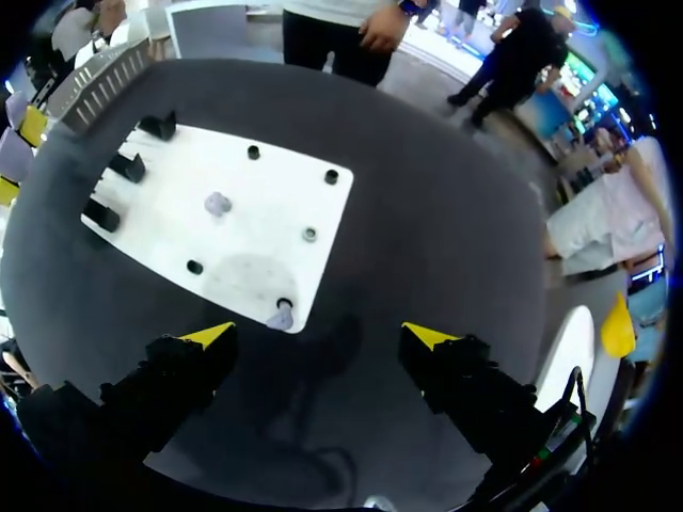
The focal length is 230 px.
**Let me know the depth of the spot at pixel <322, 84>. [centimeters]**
25.1 cm

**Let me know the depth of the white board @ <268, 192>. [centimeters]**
19.2 cm

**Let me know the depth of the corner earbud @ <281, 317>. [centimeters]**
13.6 cm

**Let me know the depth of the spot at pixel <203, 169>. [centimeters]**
18.8 cm

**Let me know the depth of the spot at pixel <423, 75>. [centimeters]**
148.3 cm

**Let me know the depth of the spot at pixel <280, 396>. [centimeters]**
15.5 cm

